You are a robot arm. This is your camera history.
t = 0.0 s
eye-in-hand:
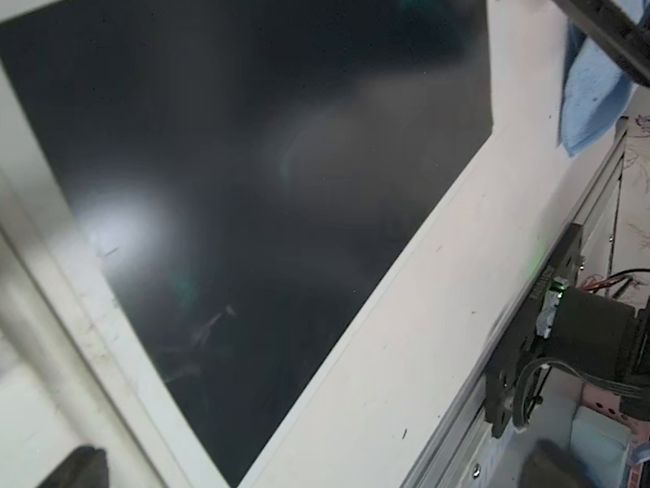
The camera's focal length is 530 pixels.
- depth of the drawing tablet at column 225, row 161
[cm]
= 14
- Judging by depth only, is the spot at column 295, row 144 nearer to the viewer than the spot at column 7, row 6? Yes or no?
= No
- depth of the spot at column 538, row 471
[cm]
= 9
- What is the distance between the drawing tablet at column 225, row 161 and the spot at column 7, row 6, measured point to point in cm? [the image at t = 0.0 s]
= 6
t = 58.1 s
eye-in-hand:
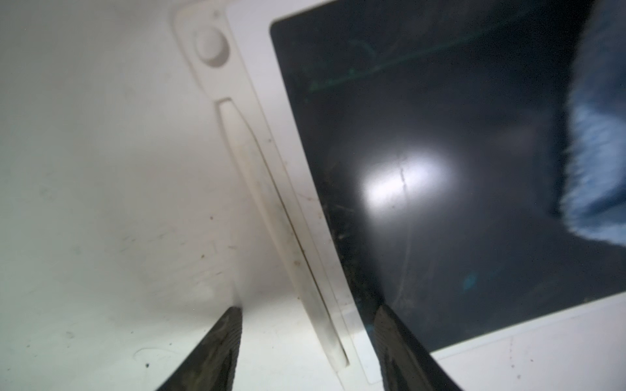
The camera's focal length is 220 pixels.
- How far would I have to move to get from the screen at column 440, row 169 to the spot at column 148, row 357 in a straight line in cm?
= 15
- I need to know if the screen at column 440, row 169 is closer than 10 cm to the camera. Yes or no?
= Yes
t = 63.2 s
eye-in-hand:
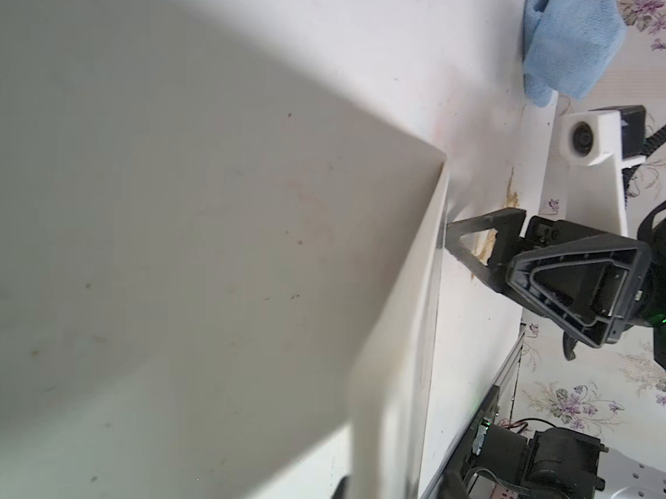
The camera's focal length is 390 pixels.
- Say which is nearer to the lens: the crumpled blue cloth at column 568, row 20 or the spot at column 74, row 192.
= spot at column 74, row 192
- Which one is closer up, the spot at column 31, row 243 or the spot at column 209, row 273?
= spot at column 31, row 243
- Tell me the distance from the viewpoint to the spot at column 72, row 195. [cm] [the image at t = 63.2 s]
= 10
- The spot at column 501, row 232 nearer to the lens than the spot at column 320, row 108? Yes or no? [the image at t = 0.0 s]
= No
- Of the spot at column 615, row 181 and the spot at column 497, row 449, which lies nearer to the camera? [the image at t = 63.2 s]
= spot at column 615, row 181
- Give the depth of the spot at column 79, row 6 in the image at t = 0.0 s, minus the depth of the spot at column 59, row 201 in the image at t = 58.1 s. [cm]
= 3
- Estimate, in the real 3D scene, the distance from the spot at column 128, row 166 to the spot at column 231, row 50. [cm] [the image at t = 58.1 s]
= 5
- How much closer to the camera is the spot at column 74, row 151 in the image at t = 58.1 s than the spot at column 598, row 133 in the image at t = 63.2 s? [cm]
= 16
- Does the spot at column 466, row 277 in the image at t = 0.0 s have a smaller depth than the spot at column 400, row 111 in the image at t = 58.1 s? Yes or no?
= No
